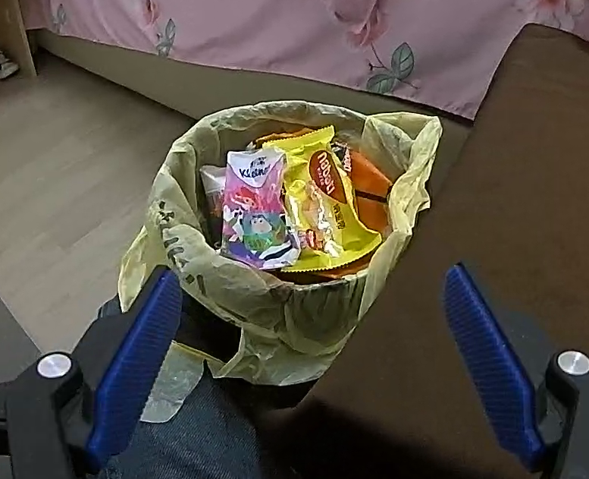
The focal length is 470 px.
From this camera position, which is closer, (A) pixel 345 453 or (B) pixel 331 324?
(A) pixel 345 453

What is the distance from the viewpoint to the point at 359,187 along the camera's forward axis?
0.364m

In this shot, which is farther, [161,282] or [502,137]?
[502,137]

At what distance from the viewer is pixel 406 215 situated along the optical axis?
0.300 m

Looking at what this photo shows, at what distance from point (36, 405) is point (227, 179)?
0.304 metres

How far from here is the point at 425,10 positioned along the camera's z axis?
2.108 ft

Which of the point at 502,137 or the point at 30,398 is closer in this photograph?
the point at 30,398

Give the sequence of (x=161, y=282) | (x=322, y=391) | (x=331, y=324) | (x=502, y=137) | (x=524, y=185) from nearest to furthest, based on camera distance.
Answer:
(x=161, y=282) < (x=322, y=391) < (x=331, y=324) < (x=524, y=185) < (x=502, y=137)

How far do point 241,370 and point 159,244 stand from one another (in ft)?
0.337

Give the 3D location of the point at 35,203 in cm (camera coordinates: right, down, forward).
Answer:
(-66.2, -6.7, 106.0)

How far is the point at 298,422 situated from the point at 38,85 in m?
1.636

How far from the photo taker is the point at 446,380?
0.742 feet

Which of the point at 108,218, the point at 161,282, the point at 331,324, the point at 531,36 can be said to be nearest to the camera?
the point at 161,282

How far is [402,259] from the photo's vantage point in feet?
0.906

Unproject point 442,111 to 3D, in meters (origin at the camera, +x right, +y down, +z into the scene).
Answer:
(0.255, -0.214, 0.751)

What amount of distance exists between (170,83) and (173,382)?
1.028 metres

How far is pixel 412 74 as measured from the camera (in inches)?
28.77

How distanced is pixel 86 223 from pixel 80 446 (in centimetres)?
105.8

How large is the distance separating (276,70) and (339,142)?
57.8 cm

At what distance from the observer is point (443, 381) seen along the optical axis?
0.226 meters

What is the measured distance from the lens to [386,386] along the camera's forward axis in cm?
22.4

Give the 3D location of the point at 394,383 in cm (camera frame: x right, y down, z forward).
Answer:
(4.9, 7.4, 22.5)

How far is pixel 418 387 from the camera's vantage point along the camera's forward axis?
0.224 metres
